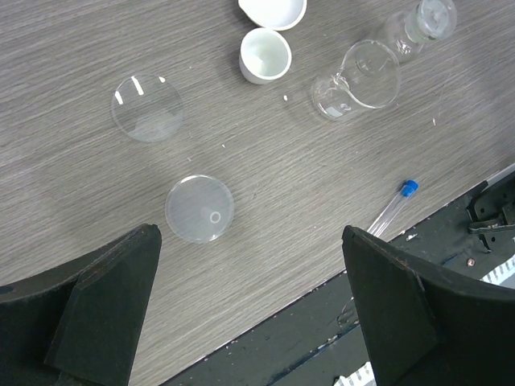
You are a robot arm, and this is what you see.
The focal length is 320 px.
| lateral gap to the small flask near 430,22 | Right: 5.7 inches. |
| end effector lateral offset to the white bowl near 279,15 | Right: 1.0 inches. |
